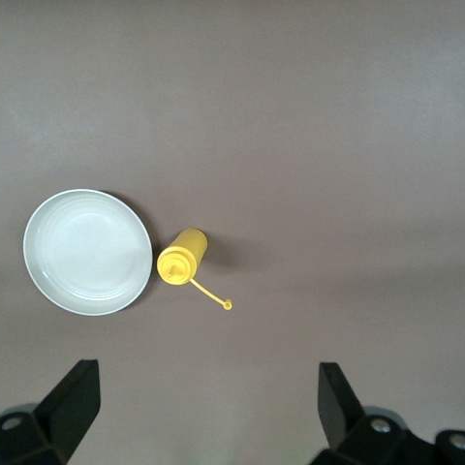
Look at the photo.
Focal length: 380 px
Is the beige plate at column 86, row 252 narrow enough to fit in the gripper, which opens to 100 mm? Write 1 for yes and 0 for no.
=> 0
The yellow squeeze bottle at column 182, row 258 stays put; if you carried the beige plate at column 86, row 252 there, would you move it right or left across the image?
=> Right
